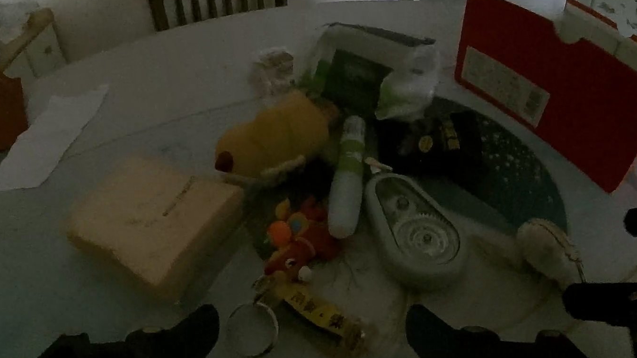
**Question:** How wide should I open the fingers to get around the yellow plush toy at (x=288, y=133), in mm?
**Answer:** about 40 mm

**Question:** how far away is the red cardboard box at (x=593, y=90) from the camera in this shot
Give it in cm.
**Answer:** about 20.4 cm

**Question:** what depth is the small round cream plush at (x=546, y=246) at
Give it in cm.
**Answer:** about 16.0 cm

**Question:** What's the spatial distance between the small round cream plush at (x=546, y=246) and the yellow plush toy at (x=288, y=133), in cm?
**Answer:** about 16.3 cm

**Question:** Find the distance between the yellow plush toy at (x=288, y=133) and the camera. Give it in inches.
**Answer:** about 8.3 in

